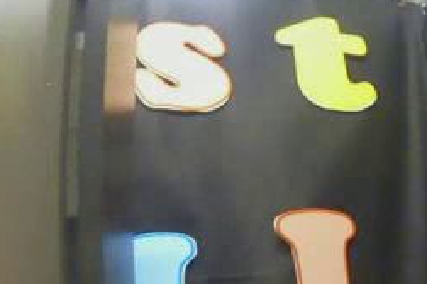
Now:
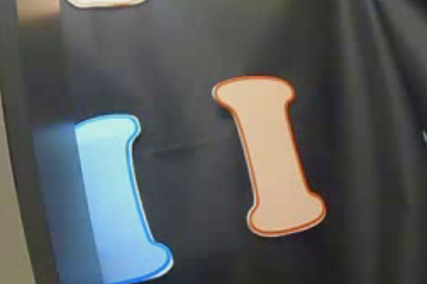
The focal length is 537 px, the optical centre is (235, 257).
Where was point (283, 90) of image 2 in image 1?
[345, 226]
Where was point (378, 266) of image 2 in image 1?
out of view
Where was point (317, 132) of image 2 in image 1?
[373, 273]
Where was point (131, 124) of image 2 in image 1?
[188, 245]
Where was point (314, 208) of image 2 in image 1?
out of view
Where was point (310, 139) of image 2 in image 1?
[365, 280]
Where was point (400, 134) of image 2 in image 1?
out of view
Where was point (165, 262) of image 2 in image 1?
out of view
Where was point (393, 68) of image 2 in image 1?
out of view
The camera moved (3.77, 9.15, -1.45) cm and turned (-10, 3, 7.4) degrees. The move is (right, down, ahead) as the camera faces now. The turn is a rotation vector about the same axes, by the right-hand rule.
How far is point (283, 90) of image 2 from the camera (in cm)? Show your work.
Same point in image 1: (345, 226)
Lens distortion: too large to triangulate
Depth by eye ≈ 95.1 cm
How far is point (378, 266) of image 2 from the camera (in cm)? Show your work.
Same point in image 1: out of view, so can't triangulate
Depth by eye ≈ 101.9 cm
